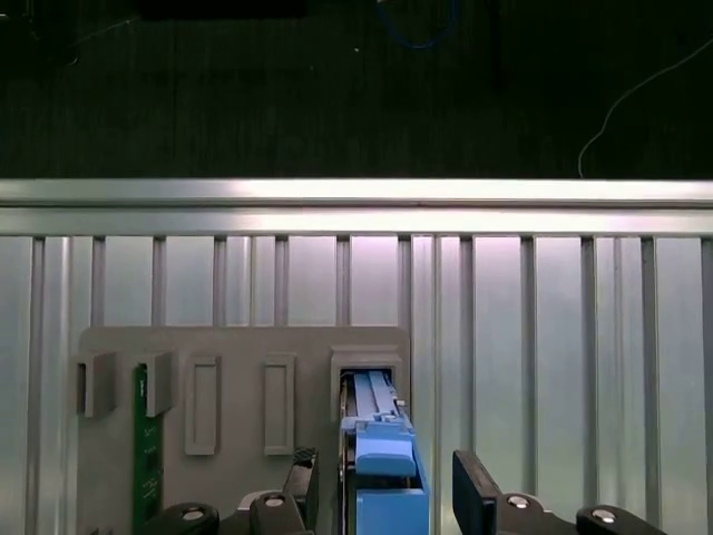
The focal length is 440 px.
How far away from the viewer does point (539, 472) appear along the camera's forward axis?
28.1 cm

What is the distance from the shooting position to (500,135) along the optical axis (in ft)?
3.604

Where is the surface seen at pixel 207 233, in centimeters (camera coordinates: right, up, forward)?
(-9.6, 2.5, 28.2)

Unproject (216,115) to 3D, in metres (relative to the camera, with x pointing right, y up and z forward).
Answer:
(-0.351, 0.395, 1.097)

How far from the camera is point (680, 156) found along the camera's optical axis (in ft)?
3.639

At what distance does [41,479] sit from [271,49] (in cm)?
107.9

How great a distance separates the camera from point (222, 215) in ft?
0.927

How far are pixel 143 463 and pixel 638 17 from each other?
1.430 meters

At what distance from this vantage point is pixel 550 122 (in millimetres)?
1102

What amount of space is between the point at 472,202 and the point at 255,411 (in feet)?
0.622

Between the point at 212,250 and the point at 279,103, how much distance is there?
919 millimetres

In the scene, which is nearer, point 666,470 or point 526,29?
point 666,470

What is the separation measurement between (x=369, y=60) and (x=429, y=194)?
951mm

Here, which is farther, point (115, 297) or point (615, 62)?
point (615, 62)

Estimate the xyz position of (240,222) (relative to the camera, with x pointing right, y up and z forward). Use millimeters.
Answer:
(-75, 33, 282)

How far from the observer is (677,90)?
1.113 m

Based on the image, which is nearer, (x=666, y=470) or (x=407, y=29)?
(x=666, y=470)

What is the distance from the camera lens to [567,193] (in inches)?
11.16

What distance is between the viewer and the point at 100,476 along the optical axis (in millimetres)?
270

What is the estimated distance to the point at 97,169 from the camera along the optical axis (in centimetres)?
109.4

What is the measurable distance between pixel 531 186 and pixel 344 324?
0.493 feet
